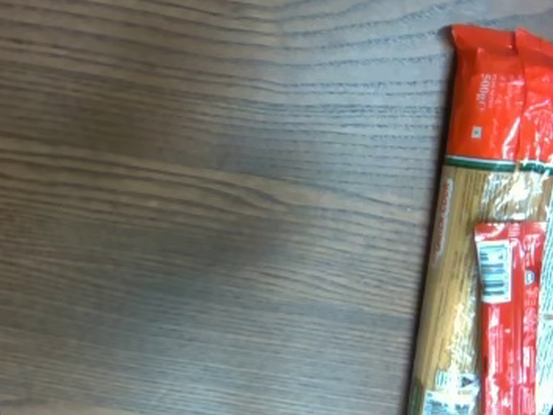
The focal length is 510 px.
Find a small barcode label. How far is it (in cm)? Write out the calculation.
Pixel: (494, 249)
Edges: (493, 242), (497, 303)
Size in the image = sqrt((497 - 493)^2 + (303 - 242)^2) = 61 px
Physical size: about 3.2 cm
Distance from the camera = focal length * physical size / size in the image = 510 * 3.2 / 61 = 26.8 cm
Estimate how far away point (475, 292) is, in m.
0.272
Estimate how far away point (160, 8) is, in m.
0.263
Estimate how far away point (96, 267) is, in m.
0.300
